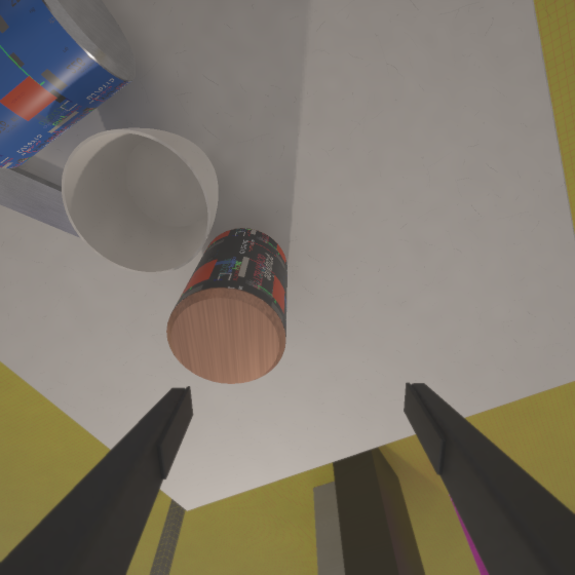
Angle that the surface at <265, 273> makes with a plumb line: 0 degrees
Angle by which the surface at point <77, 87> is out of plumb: 35 degrees
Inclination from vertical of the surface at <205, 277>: 0 degrees
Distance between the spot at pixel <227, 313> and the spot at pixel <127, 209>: 5 inches
